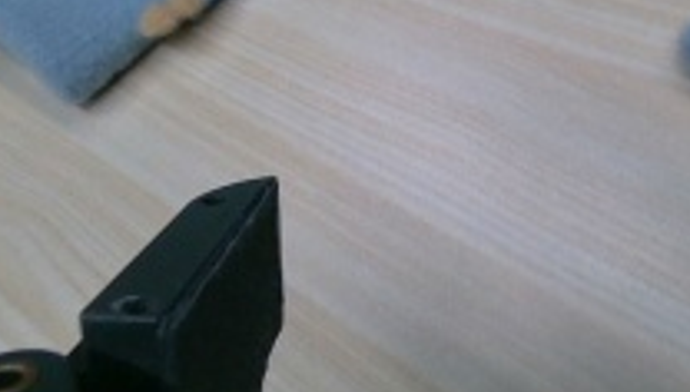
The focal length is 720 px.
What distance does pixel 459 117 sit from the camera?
0.168 metres

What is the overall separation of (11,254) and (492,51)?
13.0 cm

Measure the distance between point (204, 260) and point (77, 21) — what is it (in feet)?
0.493

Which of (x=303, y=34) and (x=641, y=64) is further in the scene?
(x=303, y=34)

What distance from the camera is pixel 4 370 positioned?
7.0cm

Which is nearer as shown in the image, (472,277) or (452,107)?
(472,277)

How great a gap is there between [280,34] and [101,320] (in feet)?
0.474

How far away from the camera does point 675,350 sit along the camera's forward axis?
126 millimetres

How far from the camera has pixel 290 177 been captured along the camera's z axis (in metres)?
0.175

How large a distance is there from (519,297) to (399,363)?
2.7cm

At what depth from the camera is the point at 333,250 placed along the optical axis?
0.529 feet

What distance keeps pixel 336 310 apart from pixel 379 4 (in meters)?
0.087

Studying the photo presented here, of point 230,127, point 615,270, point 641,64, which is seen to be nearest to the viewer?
point 615,270

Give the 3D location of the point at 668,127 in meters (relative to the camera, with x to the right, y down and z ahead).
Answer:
(0.070, -0.015, 0.148)

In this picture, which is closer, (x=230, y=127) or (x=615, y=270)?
(x=615, y=270)

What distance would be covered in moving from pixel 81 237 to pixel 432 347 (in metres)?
0.095

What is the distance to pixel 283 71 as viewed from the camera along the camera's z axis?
0.194 metres

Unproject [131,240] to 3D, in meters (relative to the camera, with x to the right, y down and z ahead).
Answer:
(-0.050, 0.011, 0.182)

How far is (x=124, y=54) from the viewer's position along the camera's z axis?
0.673ft

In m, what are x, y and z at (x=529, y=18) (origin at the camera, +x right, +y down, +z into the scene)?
(0.046, -0.045, 0.176)

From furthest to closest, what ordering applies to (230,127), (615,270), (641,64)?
(230,127)
(641,64)
(615,270)

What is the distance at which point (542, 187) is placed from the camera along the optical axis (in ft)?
0.496

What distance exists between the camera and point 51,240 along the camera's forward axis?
7.49 inches
